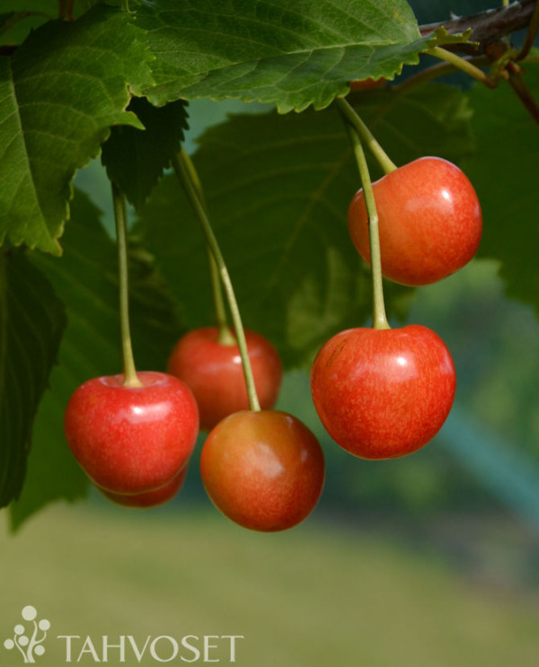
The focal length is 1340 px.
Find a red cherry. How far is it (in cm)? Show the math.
Position in the image: (383, 389)
Opposite edges: (314, 405), (453, 374)
Size in pixels = sqrt((453 - 314)^2 + (405 - 374)^2) = 142 px
True size ≈ 2.0 cm
Depth = focal length * true size / size in pixels = 1340 * 2.0 / 142 = 18.9 cm
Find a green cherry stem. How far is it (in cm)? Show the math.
Position in the image: (221, 266)
Opposite edges: (181, 149), (259, 411)
Size in pixels = sqrt((259 - 181)^2 + (411 - 149)^2) = 273 px
True size ≈ 4.4 cm
Depth = focal length * true size / size in pixels = 1340 * 4.4 / 273 = 21.6 cm
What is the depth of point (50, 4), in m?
0.24
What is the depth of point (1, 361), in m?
0.24
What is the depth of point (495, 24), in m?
0.21
